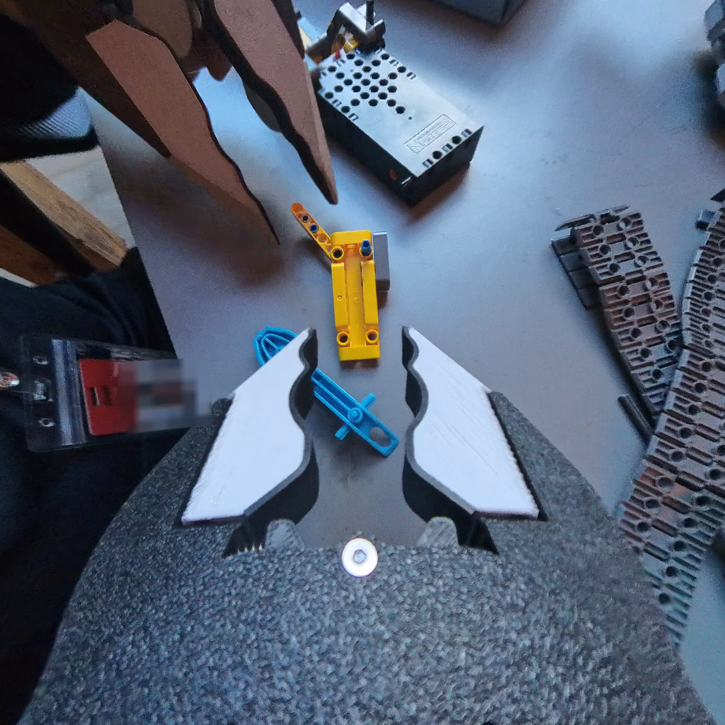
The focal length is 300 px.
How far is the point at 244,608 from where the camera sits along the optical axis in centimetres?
4.5

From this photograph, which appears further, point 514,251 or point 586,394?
point 514,251

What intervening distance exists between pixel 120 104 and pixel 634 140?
0.990 ft

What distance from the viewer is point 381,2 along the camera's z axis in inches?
10.19

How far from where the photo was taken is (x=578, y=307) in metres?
0.18

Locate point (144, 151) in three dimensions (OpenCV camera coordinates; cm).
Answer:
(-16.2, -15.6, 22.6)

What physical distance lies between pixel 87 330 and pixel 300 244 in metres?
0.20

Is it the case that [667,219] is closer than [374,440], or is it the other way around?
[374,440]

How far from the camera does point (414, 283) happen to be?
0.618ft

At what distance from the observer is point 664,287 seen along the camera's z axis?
165 millimetres

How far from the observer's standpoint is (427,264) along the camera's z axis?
7.53 inches

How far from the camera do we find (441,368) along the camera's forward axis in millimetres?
107

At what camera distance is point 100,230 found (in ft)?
2.86

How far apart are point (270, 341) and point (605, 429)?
188 mm

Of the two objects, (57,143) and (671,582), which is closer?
(671,582)

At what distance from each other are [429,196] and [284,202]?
9.9 cm

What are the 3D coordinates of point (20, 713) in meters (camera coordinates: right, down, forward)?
(-0.197, 0.203, 0.175)

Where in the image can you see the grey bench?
[510, 235]
